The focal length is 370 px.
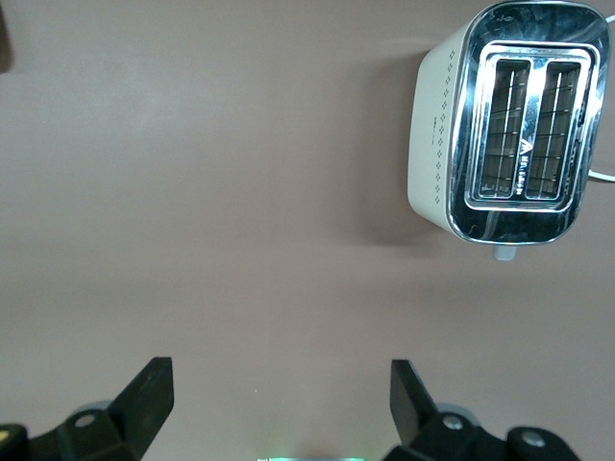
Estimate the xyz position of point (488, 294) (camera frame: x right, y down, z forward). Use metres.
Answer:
(0.297, 0.104, 0.616)

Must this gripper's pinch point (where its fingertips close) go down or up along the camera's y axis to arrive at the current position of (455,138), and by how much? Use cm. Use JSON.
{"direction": "up", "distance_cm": 15.7}

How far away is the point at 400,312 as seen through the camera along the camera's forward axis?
61.8 cm

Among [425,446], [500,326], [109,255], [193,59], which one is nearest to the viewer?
[425,446]

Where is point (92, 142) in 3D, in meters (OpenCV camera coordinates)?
(-0.321, -0.132, 0.546)

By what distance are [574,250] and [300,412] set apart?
0.54m

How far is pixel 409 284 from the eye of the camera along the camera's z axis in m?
0.61

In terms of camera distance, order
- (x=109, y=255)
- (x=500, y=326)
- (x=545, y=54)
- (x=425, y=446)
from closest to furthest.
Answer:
(x=425, y=446)
(x=545, y=54)
(x=109, y=255)
(x=500, y=326)

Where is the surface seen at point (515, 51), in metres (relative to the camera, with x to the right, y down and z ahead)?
(0.205, -0.181, 0.368)

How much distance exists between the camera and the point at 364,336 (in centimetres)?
62.5

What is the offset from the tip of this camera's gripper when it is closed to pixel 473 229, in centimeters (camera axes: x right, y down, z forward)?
(19.0, -6.3, 24.4)

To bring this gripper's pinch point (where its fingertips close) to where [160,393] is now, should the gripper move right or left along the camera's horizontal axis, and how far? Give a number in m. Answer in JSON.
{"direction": "left", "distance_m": 0.045}

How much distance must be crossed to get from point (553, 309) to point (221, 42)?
679 millimetres

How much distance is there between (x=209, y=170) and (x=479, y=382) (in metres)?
0.58

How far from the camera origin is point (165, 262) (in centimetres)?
58.8

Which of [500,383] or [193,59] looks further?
[500,383]

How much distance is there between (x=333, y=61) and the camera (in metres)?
0.53

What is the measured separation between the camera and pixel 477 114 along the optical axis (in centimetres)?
38.1

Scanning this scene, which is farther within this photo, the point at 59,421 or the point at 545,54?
the point at 59,421

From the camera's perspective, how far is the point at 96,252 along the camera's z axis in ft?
1.91

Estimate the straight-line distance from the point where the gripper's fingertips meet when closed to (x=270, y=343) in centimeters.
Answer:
48.0

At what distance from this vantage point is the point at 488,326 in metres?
0.63

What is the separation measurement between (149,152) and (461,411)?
2.247 ft

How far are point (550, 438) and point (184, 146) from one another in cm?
55.0

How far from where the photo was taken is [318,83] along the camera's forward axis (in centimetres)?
53.7

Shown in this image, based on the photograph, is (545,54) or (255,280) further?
(255,280)

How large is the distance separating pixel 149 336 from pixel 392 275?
414mm
